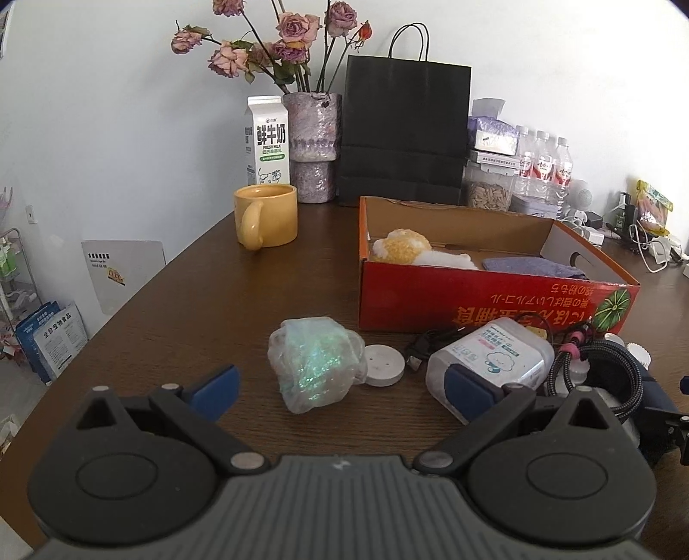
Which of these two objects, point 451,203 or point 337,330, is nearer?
point 337,330

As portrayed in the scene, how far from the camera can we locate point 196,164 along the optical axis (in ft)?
2.476

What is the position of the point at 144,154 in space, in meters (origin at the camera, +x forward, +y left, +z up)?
(0.745, 0.573, 0.384)

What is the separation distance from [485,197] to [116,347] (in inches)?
26.79

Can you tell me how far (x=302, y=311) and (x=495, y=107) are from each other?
1.834 ft

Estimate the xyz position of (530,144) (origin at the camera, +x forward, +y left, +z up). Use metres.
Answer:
(0.622, -0.452, 0.343)

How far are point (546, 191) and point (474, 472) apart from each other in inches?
31.81

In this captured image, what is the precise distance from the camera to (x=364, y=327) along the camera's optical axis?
0.953 feet

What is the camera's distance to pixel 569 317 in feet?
0.888

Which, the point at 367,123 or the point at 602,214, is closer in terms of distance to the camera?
the point at 367,123

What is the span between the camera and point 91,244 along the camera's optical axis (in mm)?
908

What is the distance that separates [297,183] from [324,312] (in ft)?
1.404

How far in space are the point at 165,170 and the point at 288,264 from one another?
24.90 inches

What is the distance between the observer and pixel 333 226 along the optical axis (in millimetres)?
548

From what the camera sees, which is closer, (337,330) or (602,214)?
(337,330)

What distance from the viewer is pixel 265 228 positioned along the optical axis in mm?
439

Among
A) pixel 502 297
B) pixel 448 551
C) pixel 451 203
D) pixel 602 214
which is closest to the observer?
pixel 448 551

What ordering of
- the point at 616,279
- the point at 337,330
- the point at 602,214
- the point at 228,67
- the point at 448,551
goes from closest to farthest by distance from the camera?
the point at 448,551 → the point at 337,330 → the point at 616,279 → the point at 228,67 → the point at 602,214

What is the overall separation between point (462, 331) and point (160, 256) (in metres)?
0.936

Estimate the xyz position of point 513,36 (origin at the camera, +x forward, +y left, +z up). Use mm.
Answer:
(511, -410, 604)

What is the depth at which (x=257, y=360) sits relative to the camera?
25.6 cm

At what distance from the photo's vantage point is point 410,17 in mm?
531

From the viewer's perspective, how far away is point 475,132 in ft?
1.776
